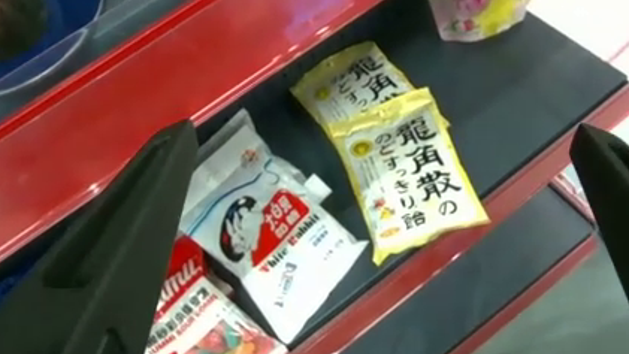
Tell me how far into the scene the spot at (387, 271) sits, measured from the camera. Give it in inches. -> approximately 21.2 inches
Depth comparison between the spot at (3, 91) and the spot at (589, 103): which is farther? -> the spot at (589, 103)
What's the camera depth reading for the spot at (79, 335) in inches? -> approximately 2.9 inches
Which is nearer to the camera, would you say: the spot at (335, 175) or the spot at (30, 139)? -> the spot at (30, 139)
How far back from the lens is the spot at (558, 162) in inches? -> approximately 22.3 inches
